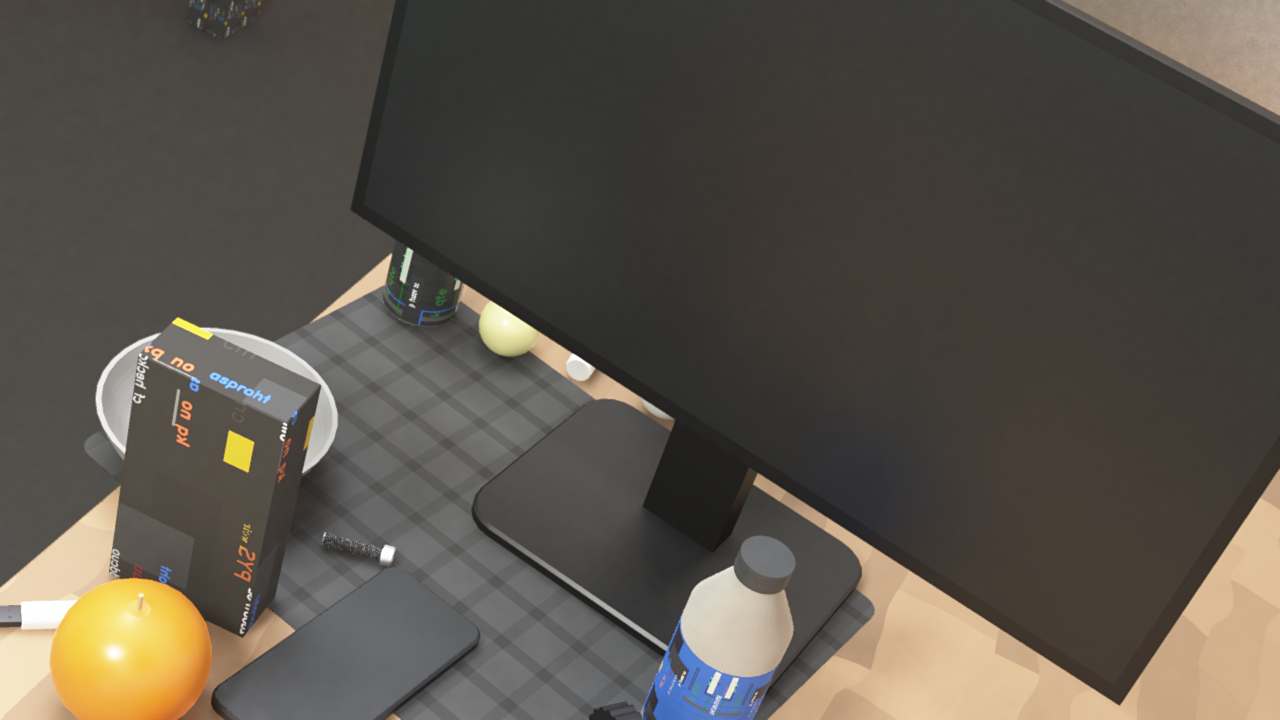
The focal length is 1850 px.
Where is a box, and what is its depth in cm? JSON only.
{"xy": [211, 473], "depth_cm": 96.9}
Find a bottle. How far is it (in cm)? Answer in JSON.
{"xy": [727, 640], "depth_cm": 97.5}
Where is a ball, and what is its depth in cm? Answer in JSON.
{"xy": [505, 332], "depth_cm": 125.3}
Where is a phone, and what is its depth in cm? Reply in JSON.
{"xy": [353, 657], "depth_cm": 103.3}
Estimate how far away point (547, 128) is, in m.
1.083
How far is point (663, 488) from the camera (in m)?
1.171
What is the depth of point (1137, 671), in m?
1.027
